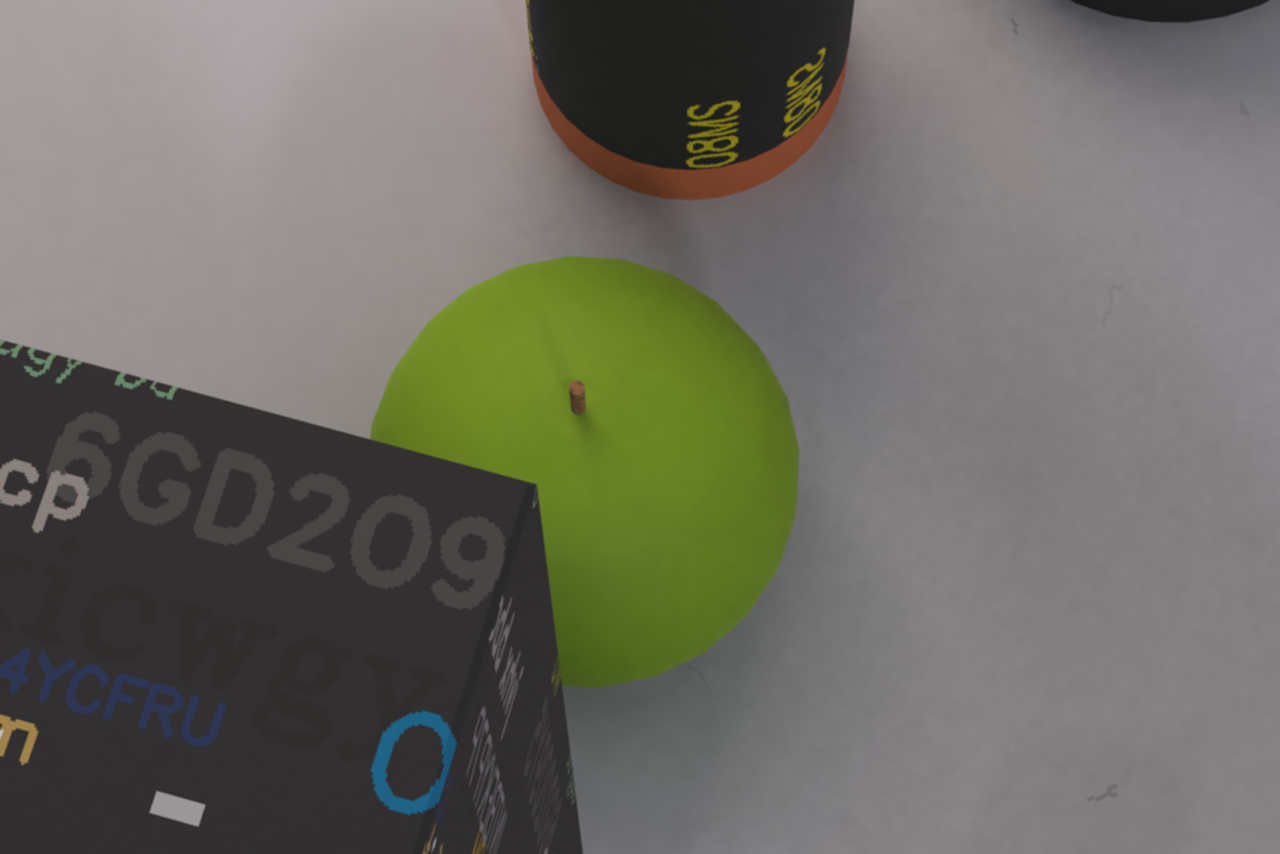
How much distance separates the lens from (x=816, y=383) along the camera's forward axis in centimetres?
62.5

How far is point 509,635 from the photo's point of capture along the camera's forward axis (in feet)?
1.038

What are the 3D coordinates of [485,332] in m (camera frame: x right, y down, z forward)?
(-0.026, -0.016, 0.560)

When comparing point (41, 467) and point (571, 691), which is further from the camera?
point (571, 691)

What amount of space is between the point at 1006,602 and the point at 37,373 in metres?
0.328

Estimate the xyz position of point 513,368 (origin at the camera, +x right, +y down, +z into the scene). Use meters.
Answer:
(-0.021, -0.010, 0.554)

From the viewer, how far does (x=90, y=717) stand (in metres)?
0.299

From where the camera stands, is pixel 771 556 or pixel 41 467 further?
pixel 771 556

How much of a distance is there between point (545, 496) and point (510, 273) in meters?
0.048

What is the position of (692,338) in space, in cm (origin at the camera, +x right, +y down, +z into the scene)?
(0.9, -1.5, 56.1)

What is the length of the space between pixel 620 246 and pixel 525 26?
50 mm

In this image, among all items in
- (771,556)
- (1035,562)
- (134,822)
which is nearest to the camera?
(134,822)

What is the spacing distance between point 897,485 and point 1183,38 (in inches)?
4.28

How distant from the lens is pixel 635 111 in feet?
1.975

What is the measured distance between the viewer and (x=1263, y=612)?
0.610 m

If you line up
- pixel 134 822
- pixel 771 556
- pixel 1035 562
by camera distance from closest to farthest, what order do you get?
pixel 134 822
pixel 771 556
pixel 1035 562

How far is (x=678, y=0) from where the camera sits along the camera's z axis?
555 millimetres

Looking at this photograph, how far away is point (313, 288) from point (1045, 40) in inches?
5.94

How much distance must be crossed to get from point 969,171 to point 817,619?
3.73 inches

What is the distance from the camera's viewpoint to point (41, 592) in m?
0.303

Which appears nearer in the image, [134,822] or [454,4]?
[134,822]

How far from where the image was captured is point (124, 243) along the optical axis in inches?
25.03

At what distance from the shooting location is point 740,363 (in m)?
0.565
